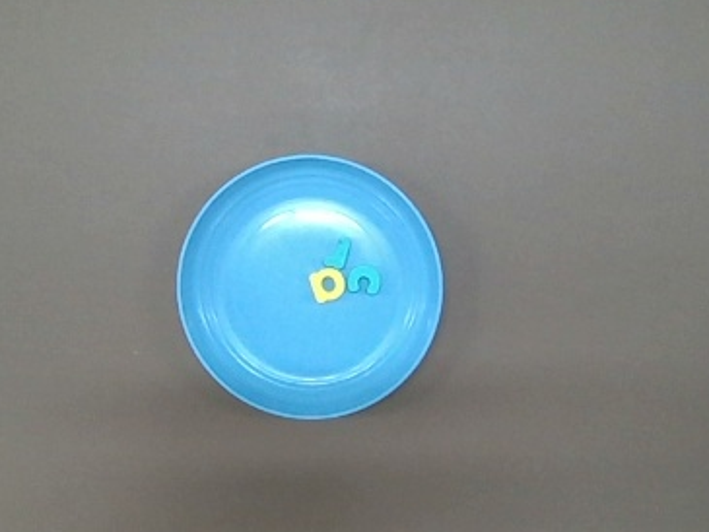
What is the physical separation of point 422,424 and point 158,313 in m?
0.22

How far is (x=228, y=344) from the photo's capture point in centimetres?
57.0

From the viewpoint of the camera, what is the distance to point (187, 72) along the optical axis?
0.57 metres

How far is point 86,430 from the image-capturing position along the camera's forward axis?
0.58 meters

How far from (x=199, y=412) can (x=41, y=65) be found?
0.958 feet

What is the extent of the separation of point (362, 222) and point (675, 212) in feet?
0.77

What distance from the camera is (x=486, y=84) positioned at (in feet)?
1.89

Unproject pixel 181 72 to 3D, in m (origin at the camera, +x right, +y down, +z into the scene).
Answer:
(-0.130, -0.144, 0.569)

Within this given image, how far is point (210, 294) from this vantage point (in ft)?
1.86

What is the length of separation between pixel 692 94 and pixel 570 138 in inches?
3.67

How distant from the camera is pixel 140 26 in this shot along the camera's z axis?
56.6cm

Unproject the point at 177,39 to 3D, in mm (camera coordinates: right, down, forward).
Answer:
(-133, -168, 567)

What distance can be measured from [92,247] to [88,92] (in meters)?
0.12

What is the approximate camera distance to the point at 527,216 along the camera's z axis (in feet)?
1.91

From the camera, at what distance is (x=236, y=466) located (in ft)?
1.92

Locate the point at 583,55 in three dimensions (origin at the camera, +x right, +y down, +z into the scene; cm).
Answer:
(16.6, -15.3, 57.5)

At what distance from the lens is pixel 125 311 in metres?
0.58

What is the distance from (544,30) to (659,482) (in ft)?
1.17
